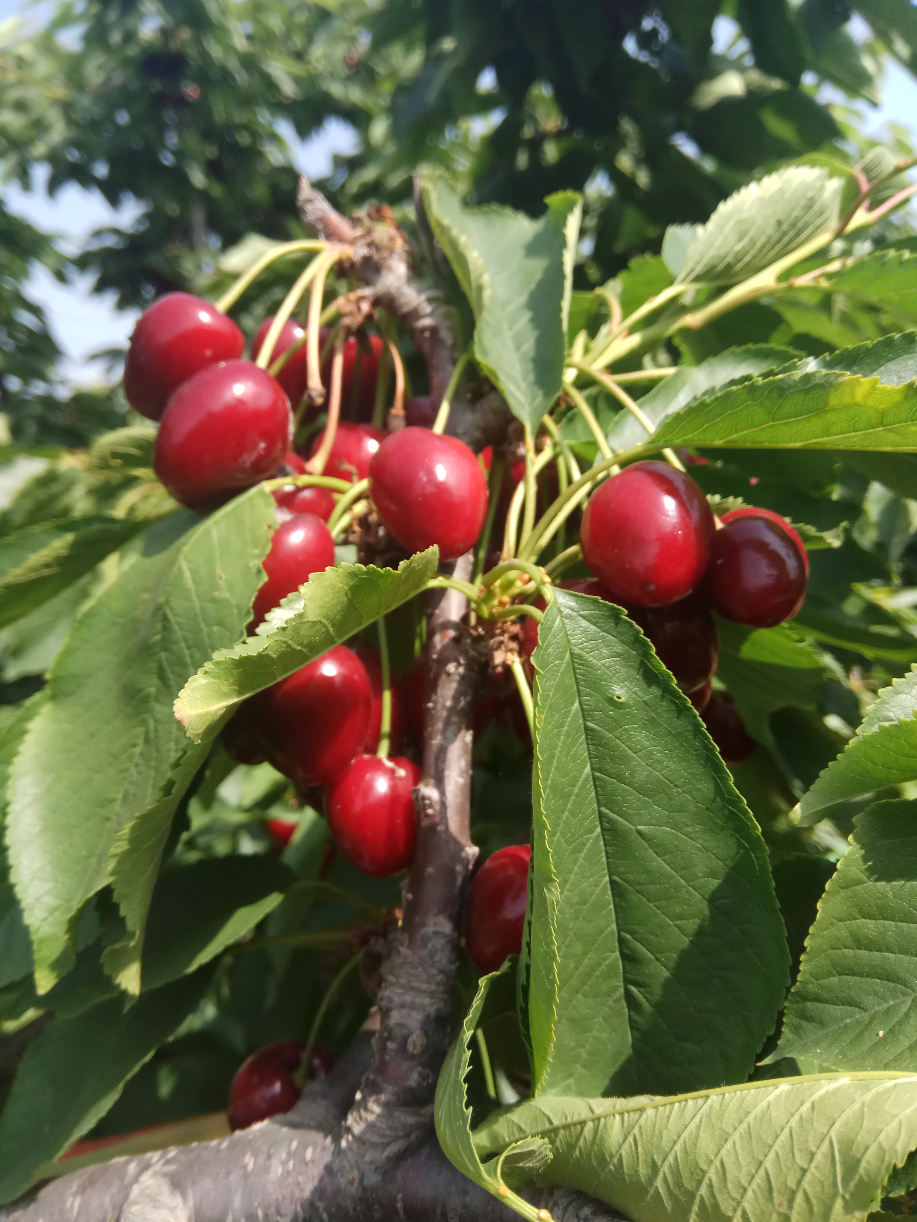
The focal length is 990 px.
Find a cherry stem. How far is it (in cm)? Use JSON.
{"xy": [385, 691], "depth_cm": 18.5}
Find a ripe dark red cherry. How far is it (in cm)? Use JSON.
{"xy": [222, 433], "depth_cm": 17.5}
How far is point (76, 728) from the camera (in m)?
0.164
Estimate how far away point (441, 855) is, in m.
0.167
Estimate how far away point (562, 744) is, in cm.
14.1
